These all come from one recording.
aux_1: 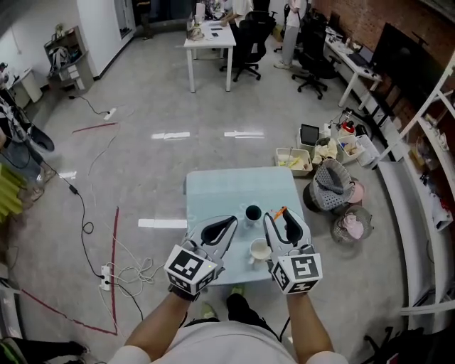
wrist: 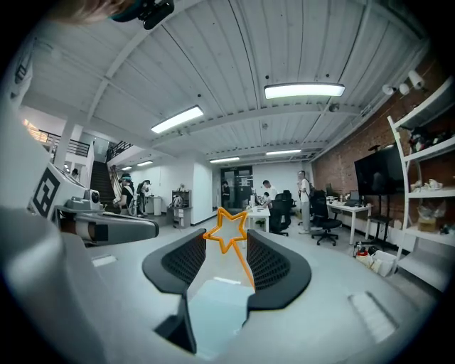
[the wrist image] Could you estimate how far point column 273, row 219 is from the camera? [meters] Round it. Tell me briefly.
Roughly 2.2 m.
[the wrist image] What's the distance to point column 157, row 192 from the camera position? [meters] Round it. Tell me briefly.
Close to 4.4 m.
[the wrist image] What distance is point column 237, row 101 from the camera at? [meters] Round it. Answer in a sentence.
The camera is 1.8 m from point column 237, row 101.
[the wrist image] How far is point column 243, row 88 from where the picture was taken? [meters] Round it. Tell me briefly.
Somewhere near 1.5 m.
